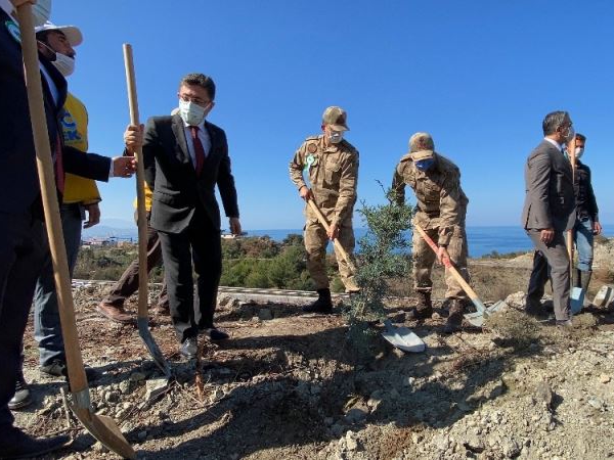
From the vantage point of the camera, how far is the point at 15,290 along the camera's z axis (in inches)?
85.3

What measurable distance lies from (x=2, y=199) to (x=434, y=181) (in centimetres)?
378

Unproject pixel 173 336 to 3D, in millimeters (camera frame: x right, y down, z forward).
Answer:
(-1198, 966, 3989)

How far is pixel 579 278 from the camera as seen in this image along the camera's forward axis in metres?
5.59

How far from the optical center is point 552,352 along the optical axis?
11.0 feet

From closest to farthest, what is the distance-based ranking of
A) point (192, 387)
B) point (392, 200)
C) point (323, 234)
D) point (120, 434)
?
point (120, 434), point (192, 387), point (392, 200), point (323, 234)

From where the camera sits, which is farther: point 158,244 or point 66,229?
point 158,244

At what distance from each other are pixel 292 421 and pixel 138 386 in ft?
3.46

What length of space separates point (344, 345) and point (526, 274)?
9693 mm

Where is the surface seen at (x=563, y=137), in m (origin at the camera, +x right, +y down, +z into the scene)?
(2.58, -0.93, 4.19)

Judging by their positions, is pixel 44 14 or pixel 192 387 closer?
pixel 44 14

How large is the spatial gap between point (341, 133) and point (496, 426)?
3172mm

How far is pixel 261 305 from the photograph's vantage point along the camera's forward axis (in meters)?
5.47

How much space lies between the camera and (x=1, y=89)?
194 cm

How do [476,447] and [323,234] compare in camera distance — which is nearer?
[476,447]

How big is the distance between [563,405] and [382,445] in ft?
4.05

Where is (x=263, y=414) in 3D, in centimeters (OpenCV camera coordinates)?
(-27, 117, 277)

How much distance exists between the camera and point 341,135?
15.3 ft

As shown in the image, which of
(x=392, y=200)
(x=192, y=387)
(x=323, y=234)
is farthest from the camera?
(x=323, y=234)

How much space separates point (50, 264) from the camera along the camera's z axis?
3.02m

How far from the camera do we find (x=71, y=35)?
9.30 ft

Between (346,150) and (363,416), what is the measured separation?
283 cm

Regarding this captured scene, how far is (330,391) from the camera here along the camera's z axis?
10.4 ft
